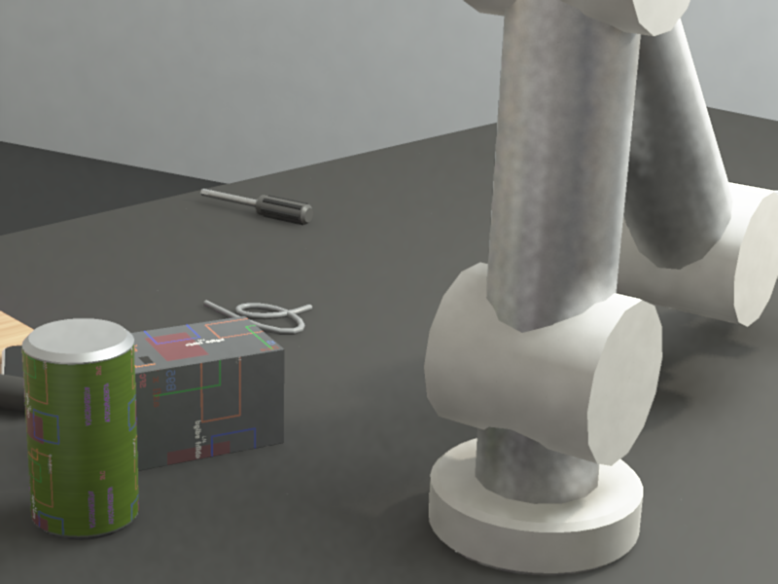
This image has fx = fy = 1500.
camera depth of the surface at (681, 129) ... 94.1 cm.
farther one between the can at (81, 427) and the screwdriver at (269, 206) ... The screwdriver.
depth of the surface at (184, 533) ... 92.1 cm.
